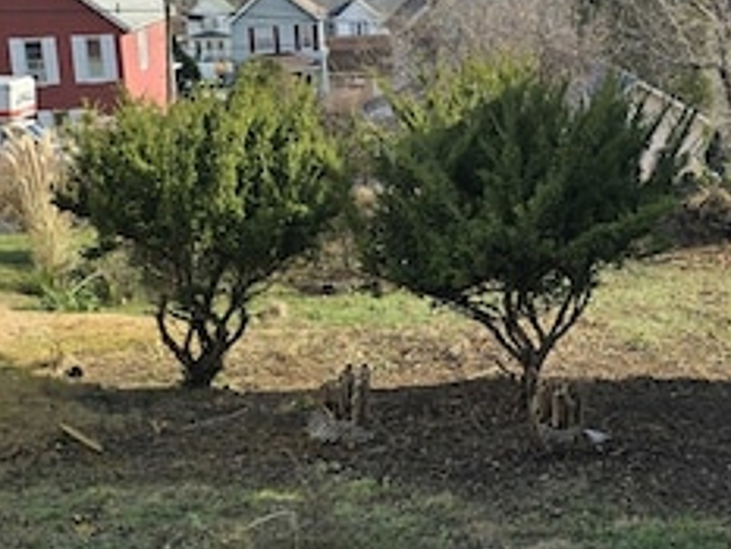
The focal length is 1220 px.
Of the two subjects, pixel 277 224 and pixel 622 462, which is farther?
pixel 277 224

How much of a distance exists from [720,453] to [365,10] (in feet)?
221

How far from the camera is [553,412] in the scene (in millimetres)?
9772

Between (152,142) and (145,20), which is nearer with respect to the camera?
(152,142)

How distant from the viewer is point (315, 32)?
6471 centimetres

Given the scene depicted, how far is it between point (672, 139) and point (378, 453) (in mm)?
3410

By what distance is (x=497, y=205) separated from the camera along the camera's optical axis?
899cm

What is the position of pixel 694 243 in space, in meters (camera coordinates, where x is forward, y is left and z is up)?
(22.24, -6.13, 0.57)

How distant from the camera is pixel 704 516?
25.2 feet

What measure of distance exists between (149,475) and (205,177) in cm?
293

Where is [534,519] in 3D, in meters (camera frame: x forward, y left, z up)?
(7.76, -1.08, -1.55)

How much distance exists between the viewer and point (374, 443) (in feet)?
33.1

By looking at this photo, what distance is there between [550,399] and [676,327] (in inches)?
236

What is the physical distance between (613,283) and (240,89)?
919 centimetres

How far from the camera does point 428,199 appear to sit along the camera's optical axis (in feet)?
30.3

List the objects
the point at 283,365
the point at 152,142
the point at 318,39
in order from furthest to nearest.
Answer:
the point at 318,39 > the point at 283,365 > the point at 152,142

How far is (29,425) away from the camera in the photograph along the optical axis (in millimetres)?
10469

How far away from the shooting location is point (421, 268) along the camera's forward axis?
9.46 metres

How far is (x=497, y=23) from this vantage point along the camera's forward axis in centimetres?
3841

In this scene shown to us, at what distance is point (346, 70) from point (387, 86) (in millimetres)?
51009

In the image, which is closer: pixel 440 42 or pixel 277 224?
pixel 277 224

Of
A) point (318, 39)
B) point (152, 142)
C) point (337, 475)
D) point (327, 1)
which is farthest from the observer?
point (327, 1)

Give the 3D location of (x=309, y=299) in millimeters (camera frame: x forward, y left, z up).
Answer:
(17534, 762, -345)
